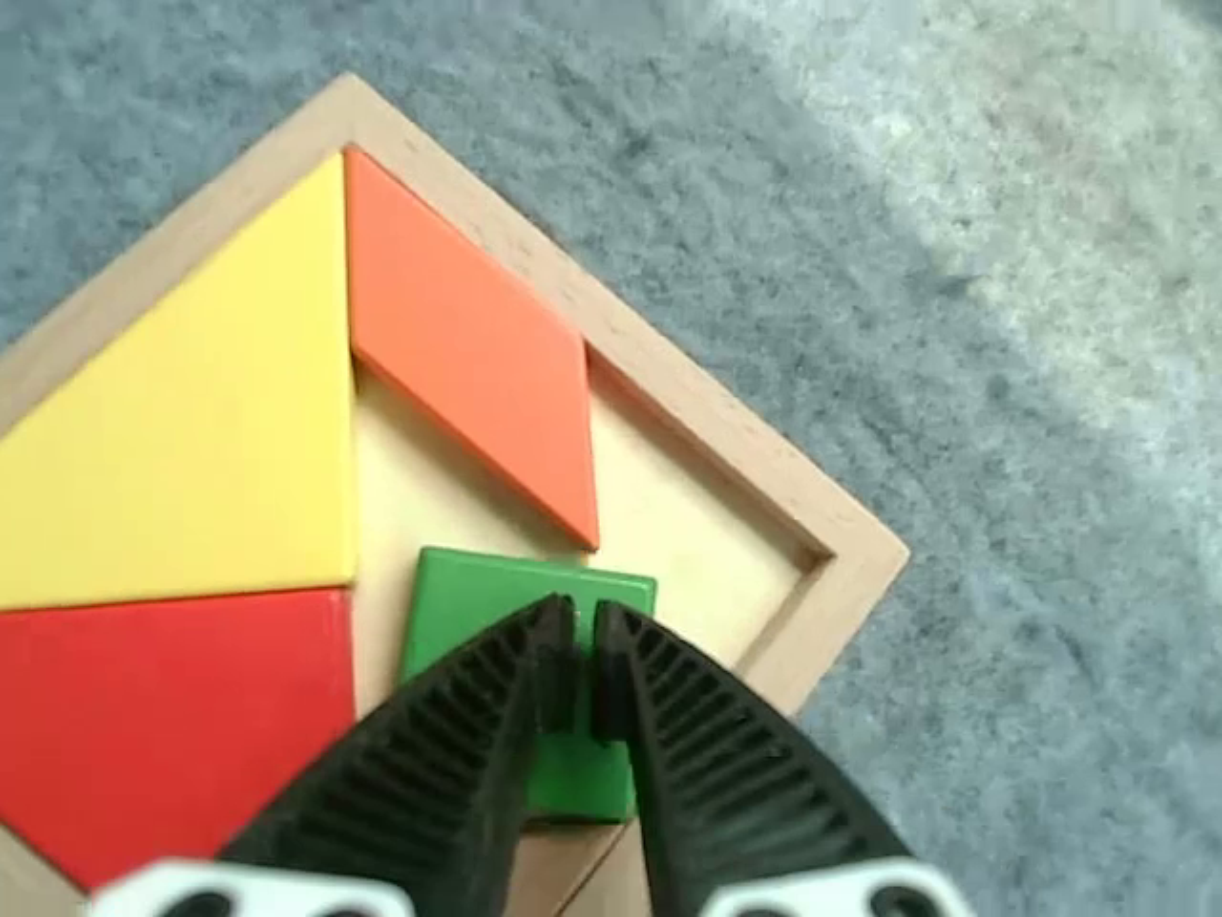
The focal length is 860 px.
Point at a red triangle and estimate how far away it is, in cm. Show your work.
Location: (174, 709)
Endpoints: (167, 600), (186, 853)
Apparent size = sqrt((186 - 167)^2 + (853 - 600)^2) = 254 px
Real size: about 3.3 cm
Distance from the camera = focal length * real size / apparent size = 860 * 3.3 / 254 = 11.2 cm
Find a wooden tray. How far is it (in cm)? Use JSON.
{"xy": [841, 554], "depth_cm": 14.0}
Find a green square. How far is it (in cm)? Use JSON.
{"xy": [480, 595], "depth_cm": 12.4}
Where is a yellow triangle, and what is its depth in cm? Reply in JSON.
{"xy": [212, 440], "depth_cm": 12.4}
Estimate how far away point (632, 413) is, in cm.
14.3
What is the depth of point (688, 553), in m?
0.141
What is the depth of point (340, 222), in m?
0.134
